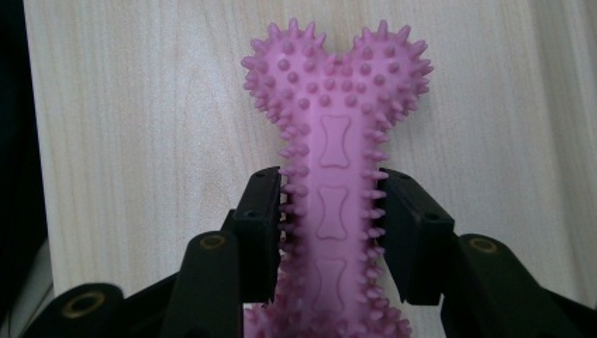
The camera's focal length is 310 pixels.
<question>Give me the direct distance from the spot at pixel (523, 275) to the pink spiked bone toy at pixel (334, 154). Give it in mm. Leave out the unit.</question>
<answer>44</answer>
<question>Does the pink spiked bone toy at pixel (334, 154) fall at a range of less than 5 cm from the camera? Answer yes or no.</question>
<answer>no</answer>
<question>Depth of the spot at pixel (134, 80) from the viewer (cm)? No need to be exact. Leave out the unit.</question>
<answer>12</answer>
